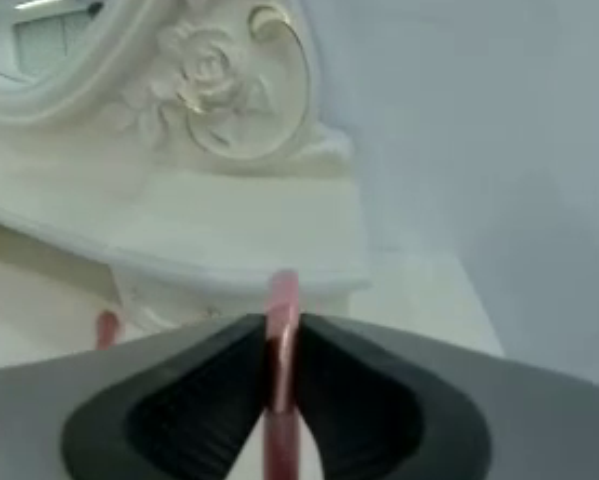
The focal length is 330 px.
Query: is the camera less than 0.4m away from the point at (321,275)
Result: Yes.
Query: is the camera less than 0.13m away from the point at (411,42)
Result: No.
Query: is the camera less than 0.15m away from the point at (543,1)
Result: No.
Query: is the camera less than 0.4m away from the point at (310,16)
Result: Yes.
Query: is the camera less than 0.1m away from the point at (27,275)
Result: No.
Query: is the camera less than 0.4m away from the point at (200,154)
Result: Yes.
